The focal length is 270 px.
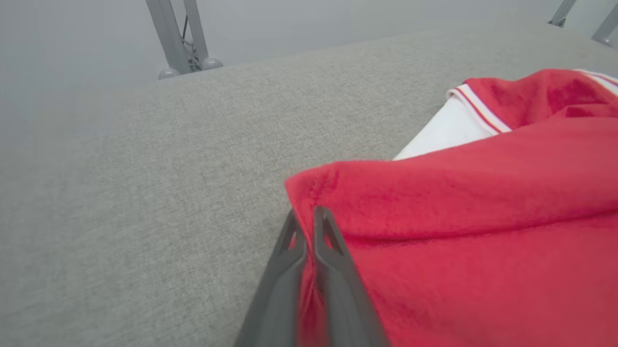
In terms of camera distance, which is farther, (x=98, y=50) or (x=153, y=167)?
(x=98, y=50)

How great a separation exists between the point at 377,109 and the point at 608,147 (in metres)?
0.122

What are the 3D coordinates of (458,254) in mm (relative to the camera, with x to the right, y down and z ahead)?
(60, 33, 105)

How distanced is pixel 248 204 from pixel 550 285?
13.0 cm

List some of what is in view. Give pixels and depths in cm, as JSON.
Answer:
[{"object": "garment", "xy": [514, 232], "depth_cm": 11.0}]

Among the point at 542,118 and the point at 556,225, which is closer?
the point at 556,225

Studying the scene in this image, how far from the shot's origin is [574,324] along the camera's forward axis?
8.6cm

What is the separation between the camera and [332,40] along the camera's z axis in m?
0.568

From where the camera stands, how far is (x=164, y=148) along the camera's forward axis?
162mm

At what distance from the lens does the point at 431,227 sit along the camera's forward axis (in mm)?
108

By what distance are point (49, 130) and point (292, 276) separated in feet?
0.686

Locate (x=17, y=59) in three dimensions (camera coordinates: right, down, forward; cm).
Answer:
(-40.7, -16.1, 37.1)

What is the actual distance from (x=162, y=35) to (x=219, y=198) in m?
0.425

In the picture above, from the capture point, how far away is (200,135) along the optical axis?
0.170 m

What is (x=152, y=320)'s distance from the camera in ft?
0.313

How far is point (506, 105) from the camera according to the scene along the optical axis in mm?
172

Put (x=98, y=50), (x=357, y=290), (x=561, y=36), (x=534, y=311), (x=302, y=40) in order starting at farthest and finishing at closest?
(x=302, y=40) > (x=98, y=50) > (x=561, y=36) > (x=534, y=311) > (x=357, y=290)

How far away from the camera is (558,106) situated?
16.2cm
